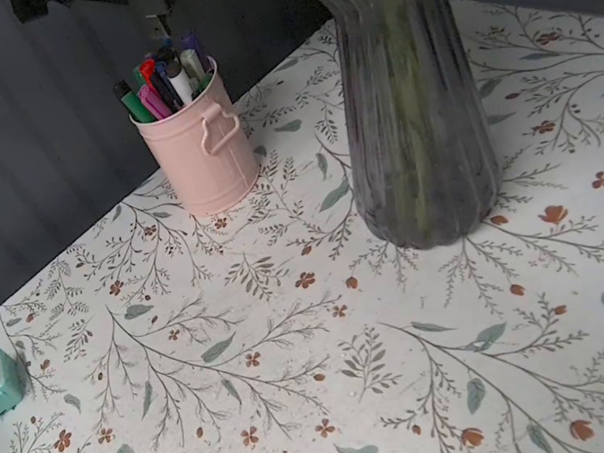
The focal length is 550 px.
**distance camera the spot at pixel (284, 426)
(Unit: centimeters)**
38.3 centimeters

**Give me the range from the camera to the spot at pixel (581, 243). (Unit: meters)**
0.419 meters

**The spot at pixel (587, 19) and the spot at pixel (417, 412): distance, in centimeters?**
37.8 centimeters

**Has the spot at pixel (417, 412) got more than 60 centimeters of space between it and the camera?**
Nope

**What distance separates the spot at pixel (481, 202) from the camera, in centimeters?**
43.7 centimeters

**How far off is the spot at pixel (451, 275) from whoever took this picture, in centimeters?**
43.2 centimeters

